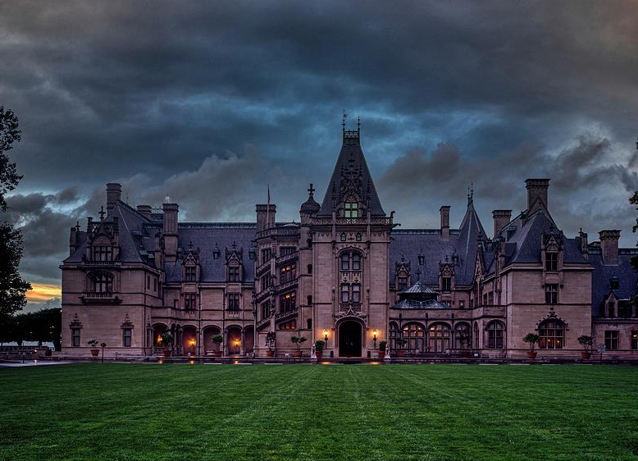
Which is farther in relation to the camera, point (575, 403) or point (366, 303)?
point (366, 303)

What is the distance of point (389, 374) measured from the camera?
42609 millimetres

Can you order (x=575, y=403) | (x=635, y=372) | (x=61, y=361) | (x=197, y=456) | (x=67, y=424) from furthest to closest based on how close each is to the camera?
(x=61, y=361) → (x=635, y=372) → (x=575, y=403) → (x=67, y=424) → (x=197, y=456)

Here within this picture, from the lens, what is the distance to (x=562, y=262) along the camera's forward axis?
7498cm

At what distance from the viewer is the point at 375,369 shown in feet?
164

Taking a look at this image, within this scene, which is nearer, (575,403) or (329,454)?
(329,454)

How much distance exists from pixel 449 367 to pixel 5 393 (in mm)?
31541

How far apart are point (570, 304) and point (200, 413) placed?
61422mm

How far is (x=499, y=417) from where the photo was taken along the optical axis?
20474 mm

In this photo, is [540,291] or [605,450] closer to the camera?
[605,450]

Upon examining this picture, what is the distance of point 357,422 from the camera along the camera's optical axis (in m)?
19.5

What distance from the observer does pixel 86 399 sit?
84.4 ft

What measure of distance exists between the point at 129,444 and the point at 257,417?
16.3ft

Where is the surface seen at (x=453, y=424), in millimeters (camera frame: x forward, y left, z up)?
(19007, -3499, -5060)

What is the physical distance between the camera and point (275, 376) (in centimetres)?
3906

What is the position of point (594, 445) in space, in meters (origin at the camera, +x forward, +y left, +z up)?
(15.85, -6.01, -4.70)

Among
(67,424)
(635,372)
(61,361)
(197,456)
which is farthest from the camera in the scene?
(61,361)

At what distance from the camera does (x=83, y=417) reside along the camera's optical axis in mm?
20394

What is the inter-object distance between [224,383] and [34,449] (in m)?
18.3

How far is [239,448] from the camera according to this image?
612 inches

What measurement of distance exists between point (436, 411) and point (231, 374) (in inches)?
847

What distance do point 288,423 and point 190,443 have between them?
3638 millimetres

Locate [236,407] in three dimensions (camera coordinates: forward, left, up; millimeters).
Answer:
(23107, 2594, -5570)
